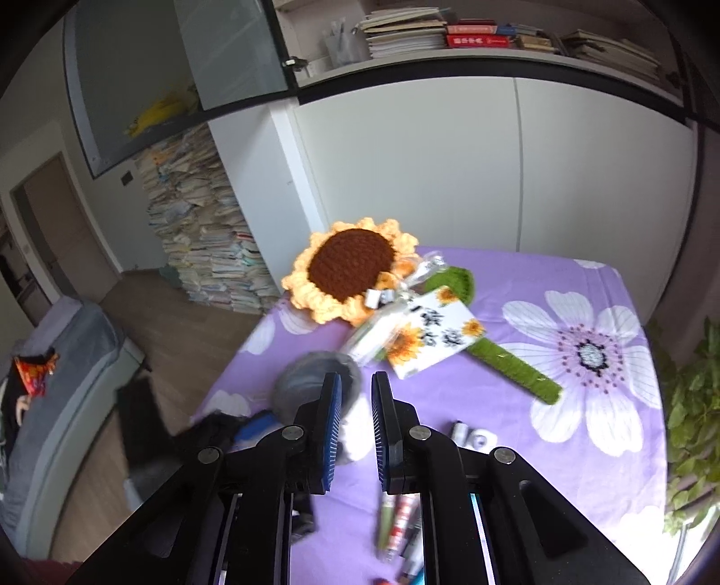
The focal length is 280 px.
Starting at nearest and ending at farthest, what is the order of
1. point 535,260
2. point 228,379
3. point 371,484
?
point 371,484
point 228,379
point 535,260

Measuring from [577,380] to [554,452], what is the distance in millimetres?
91

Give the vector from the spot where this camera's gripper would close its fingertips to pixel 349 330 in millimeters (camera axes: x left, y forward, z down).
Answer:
(12, 243, -6)

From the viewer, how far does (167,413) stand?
94.8cm

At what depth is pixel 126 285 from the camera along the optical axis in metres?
2.287

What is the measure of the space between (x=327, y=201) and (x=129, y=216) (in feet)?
7.548

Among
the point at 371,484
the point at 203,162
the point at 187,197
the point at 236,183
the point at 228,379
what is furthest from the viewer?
the point at 187,197

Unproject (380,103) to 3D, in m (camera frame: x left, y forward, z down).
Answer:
(-0.050, 0.480, -0.442)

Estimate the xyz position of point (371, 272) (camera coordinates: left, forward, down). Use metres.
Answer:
(-0.018, 0.364, -0.046)

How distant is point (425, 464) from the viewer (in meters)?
0.066

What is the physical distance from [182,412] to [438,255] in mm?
1153

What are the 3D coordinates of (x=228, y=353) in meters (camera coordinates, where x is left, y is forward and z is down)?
(0.586, 1.152, 0.204)

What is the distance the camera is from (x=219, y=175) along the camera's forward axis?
788 millimetres

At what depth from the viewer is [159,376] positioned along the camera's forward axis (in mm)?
1126

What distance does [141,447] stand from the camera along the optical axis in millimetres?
82

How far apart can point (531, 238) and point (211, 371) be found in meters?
1.272

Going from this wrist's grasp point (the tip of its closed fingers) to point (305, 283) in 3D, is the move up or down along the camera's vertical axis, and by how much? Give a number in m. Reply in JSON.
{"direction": "up", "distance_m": 0.071}

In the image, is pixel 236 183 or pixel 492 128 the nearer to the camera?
pixel 492 128

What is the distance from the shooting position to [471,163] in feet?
1.671

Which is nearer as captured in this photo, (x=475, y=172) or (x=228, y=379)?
(x=228, y=379)

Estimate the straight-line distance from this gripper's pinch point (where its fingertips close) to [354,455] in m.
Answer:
0.129

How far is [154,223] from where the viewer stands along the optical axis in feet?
3.798

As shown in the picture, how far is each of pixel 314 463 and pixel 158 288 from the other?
2.499 meters

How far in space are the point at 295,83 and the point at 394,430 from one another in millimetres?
735

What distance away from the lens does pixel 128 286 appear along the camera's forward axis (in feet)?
7.277

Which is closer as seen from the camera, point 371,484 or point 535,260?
point 371,484

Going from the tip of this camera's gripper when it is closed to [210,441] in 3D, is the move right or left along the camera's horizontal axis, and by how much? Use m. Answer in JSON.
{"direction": "left", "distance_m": 0.119}
